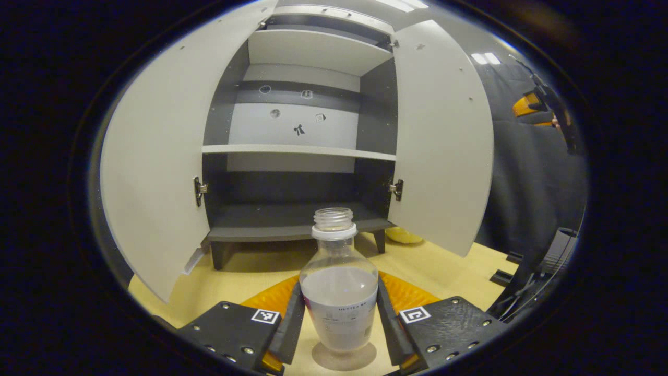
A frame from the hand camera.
<question>What's the camera depth reading for pixel column 329, row 167? Tell me briefly.</question>
<answer>I'd estimate 62.5 cm.</answer>
<question>Pixel column 446, row 99 — depth? Tell me briefly.</question>
<answer>About 24.8 cm.</answer>
<question>How far into the scene is pixel column 312, row 124, counting from the camera? Tell me briefly.</question>
<answer>60.3 cm from the camera.</answer>
<question>Am I right that pixel column 269, row 95 is closer to the camera than pixel column 436, row 180, or not? (yes/no)</question>
<answer>no</answer>
<question>Distance of pixel column 296, row 176 from camera < 30 cm? (yes/no)</question>
<answer>no</answer>
<question>need distance pixel column 312, row 124 to pixel column 446, row 99
Tell me briefly.</question>
<answer>Roughly 48.9 cm in a straight line.</answer>
<question>How far into the scene is pixel column 281, row 75, counting from the camera? Tell me briefly.</question>
<answer>Its depth is about 49.1 cm.</answer>
<question>I want to know how far pixel column 329, row 167 is from pixel column 296, row 176. Tell me briefly.</question>
<answer>My estimate is 13.4 cm.</answer>
